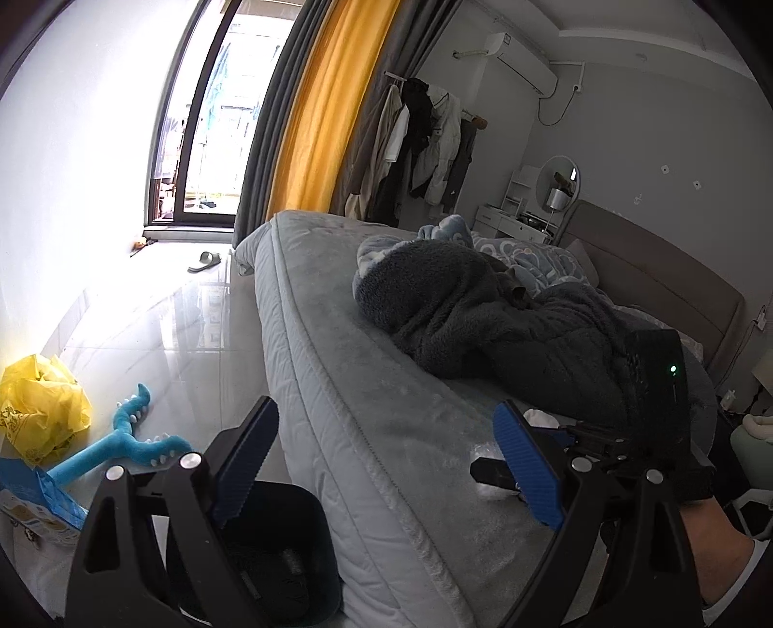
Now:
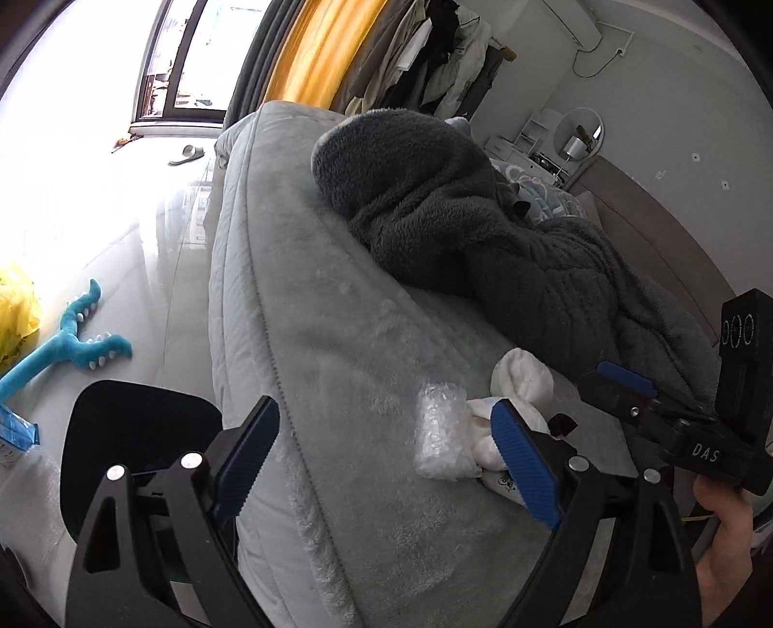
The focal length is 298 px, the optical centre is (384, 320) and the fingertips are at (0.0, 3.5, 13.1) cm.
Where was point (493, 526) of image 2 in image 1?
[535, 526]
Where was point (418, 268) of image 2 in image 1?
[451, 366]
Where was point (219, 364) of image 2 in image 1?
[315, 457]
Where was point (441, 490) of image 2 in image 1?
[496, 507]
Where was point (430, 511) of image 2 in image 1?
[492, 520]
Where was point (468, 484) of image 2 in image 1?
[512, 501]
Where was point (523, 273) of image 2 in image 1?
[527, 352]
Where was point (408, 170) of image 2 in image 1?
[433, 293]
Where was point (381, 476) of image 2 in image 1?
[458, 504]
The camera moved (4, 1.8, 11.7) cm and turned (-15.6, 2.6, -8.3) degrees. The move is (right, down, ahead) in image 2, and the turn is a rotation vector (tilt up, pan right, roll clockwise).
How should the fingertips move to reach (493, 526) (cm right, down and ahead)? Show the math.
In image 1: (535, 526)
Lens distortion: too large to triangulate
Estimated depth ≈ 16.1 cm
Right of the camera ≈ 7.7 cm
Down from the camera ≈ 14.5 cm
Offset = (right, down, depth) - fingertips = (7.7, 14.5, 16.1) - (0.0, 3.5, 13.1) = (7.7, 11.0, 3.0) cm
Would the fingertips close on that exact spot? no
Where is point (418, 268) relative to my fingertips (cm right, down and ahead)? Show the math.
In image 1: (451, 366)
Lens distortion: too large to triangulate
Estimated depth ≈ 30.7 cm
Right of the camera = (x - centre x) · depth / focal length = (418 - 384) · 30.7 / 298 = 3.5 cm
Down from the camera = (y - centre y) · depth / focal length = (268 - 320) · 30.7 / 298 = -5.4 cm
Offset = (right, down, depth) - fingertips = (3.5, -5.4, 30.7) - (0.0, 3.5, 13.1) = (3.5, -8.9, 17.6) cm
Would the fingertips close on that exact spot? no
